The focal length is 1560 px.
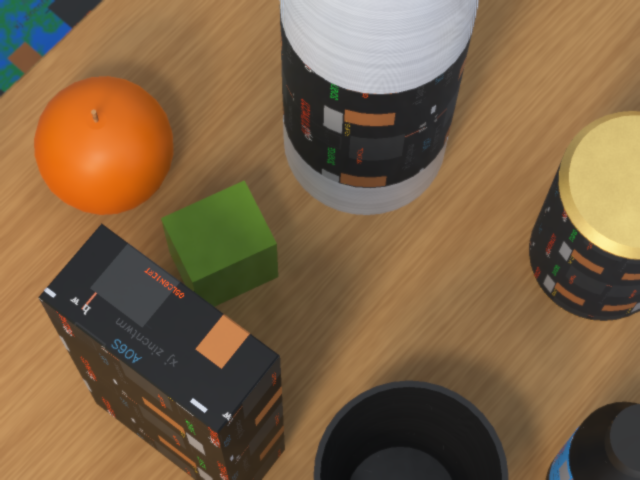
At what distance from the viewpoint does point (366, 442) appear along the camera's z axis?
2.509 ft

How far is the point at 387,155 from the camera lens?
75.2 centimetres

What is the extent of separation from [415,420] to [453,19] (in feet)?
0.697

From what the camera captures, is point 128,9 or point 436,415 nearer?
point 436,415

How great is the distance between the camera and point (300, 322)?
810mm

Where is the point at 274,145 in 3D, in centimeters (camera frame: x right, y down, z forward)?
(-2.5, -5.1, 84.2)

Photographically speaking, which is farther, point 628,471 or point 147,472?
point 147,472

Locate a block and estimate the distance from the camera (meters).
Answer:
[222,245], 0.766 meters

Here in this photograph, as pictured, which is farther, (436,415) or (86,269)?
(436,415)

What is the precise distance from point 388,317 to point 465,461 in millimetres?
95

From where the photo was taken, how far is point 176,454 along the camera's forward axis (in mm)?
745

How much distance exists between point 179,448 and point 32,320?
0.135 metres

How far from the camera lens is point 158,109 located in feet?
2.611

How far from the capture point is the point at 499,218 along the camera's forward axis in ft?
2.723

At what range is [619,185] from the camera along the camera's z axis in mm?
719

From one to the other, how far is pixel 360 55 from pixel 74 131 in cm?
18.8

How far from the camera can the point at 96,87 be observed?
0.786m

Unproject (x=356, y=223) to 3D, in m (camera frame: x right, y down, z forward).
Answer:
(0.019, -0.009, 0.828)
